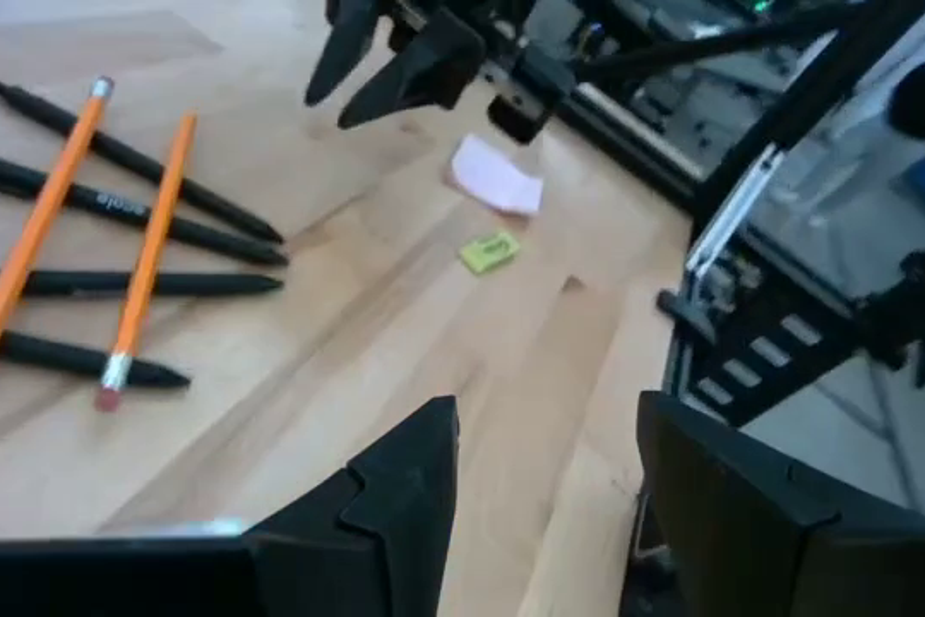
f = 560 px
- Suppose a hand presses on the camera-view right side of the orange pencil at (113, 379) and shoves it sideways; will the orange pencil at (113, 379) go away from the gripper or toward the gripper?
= away from the gripper
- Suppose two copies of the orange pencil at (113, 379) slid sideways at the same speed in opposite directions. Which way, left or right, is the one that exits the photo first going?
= left
